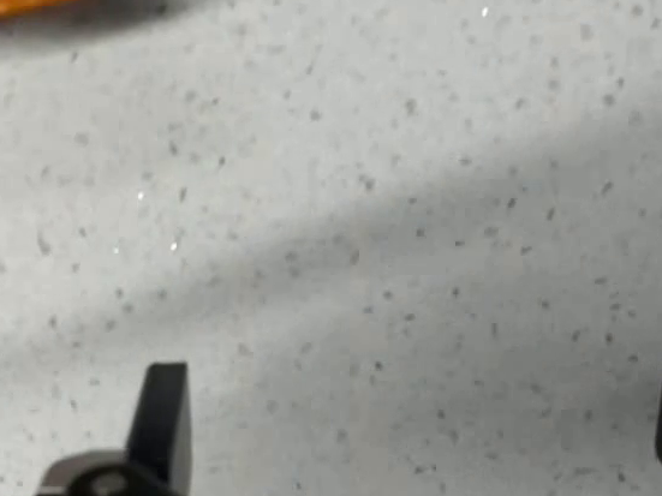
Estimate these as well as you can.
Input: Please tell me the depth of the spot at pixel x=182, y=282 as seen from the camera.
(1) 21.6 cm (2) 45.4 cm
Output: (1) 21.6 cm
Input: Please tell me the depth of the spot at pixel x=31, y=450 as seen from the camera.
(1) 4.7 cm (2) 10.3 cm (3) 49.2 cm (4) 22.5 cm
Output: (4) 22.5 cm
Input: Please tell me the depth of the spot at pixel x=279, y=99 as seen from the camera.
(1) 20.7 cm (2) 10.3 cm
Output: (1) 20.7 cm
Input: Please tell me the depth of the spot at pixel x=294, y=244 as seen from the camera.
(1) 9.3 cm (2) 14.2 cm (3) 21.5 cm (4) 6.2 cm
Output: (3) 21.5 cm
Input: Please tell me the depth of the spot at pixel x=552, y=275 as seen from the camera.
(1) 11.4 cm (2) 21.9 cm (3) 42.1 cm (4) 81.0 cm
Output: (2) 21.9 cm
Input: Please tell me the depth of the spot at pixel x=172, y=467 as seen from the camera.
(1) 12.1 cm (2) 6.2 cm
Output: (1) 12.1 cm
